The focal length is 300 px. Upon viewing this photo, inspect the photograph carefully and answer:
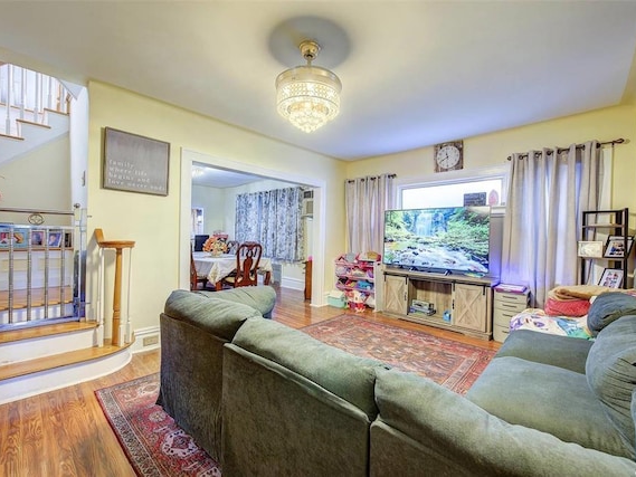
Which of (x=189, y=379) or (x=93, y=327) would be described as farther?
(x=93, y=327)

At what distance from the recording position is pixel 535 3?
1.65 metres

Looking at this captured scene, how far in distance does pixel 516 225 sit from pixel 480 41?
2.26 meters

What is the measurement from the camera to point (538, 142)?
11.1 feet

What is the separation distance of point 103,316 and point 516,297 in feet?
13.6

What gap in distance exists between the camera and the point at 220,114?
3229 mm

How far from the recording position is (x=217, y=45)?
2.05 metres

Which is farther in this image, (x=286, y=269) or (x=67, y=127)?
(x=286, y=269)

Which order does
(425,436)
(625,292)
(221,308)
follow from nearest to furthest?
(425,436) < (221,308) < (625,292)

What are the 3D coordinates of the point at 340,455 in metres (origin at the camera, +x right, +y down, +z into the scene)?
(0.07, 0.65, 0.88)

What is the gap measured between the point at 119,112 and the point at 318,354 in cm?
294

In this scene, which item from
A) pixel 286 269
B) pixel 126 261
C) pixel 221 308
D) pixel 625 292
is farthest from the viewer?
pixel 286 269

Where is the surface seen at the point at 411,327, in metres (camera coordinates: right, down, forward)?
(1.20, 1.15, 3.78)

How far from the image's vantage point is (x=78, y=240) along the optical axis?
2.62 metres

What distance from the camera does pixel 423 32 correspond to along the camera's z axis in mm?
1899

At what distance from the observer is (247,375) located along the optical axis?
45.7 inches

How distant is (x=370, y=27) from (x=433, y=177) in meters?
2.76

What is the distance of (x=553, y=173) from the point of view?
3.21 m

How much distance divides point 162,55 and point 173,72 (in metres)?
0.23

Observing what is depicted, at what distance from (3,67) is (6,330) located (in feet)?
11.2

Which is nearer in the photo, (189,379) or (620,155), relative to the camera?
(189,379)

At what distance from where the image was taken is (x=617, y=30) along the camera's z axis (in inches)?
72.4

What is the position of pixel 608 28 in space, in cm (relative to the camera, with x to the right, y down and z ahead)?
(179, -130, 182)
